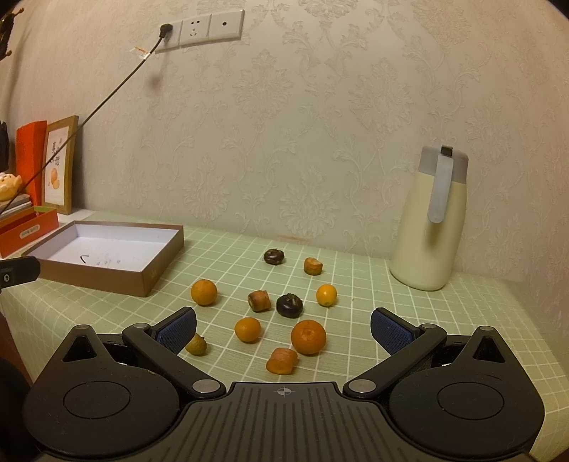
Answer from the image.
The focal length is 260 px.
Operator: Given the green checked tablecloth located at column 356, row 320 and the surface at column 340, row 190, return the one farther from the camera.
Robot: The surface at column 340, row 190
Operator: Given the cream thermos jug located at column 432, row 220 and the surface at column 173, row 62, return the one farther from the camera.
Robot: The surface at column 173, row 62
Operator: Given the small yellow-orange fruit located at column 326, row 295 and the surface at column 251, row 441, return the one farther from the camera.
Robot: The small yellow-orange fruit located at column 326, row 295
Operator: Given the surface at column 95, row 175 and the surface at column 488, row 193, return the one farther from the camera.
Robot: The surface at column 95, row 175
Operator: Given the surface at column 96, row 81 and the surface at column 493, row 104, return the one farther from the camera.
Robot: The surface at column 96, row 81
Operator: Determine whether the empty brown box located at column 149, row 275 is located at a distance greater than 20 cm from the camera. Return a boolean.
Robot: True
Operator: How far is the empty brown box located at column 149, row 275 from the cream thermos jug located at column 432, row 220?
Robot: 46.2 cm
